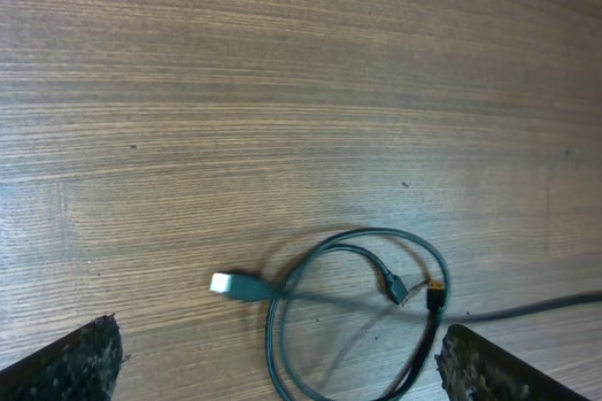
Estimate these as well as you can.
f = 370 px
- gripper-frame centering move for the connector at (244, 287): Left by 3.1 centimetres, then down by 10.1 centimetres.
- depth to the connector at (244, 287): 27.4 centimetres.
